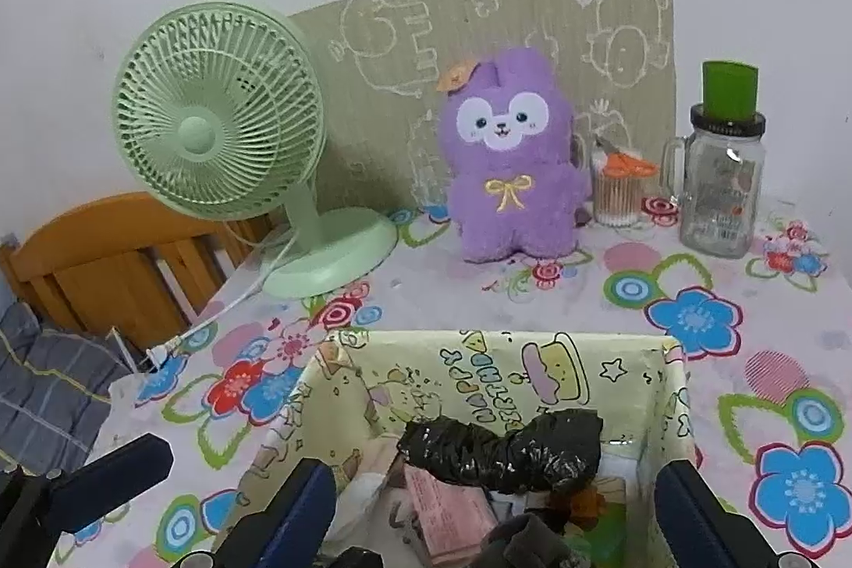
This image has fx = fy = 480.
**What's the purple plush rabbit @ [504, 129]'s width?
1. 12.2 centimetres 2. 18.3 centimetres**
1

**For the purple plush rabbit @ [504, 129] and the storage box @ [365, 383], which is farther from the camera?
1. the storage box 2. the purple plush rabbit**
2

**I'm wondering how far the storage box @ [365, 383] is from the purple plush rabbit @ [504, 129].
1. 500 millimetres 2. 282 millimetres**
2

